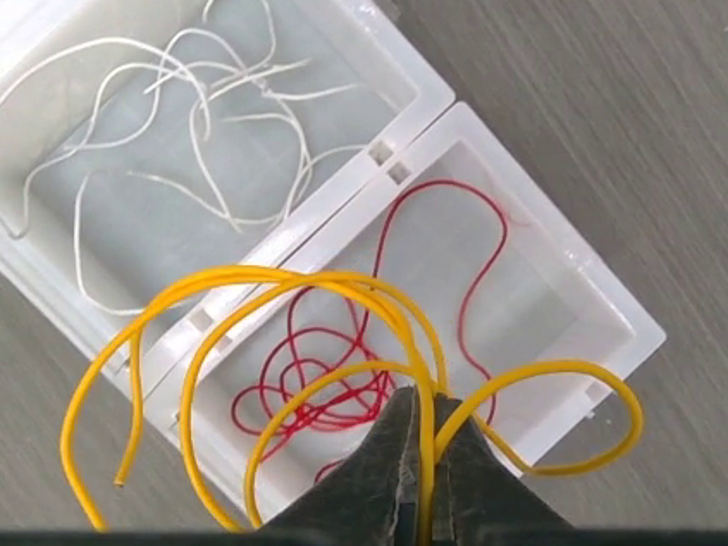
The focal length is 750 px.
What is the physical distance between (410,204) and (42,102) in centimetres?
15.8

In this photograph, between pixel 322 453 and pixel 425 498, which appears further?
pixel 322 453

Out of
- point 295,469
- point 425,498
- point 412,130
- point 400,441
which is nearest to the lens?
point 425,498

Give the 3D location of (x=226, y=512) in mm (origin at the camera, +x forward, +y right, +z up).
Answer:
(352, -64, -113)

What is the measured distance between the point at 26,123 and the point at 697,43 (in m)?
0.30

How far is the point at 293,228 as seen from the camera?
0.909ft

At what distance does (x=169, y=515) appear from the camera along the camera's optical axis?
0.36 metres

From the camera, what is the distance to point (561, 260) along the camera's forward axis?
0.926 ft

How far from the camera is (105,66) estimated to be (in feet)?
1.08

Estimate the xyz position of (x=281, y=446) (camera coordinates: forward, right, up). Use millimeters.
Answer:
(351, -38, -82)

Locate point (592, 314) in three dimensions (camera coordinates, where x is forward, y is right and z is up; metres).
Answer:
(0.296, 0.094, -0.017)

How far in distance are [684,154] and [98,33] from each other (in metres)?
0.26

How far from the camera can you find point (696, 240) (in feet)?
1.16

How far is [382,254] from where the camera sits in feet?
1.16

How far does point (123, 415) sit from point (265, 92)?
16.4cm

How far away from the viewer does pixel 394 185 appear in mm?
276

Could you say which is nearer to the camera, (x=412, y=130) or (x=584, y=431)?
(x=412, y=130)

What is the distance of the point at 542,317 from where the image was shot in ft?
1.15

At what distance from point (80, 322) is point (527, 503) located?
0.873ft

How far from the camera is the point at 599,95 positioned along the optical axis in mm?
352

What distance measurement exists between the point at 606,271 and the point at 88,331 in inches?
8.23

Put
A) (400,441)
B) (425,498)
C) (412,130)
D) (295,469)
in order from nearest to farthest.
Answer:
(425,498) → (400,441) → (412,130) → (295,469)
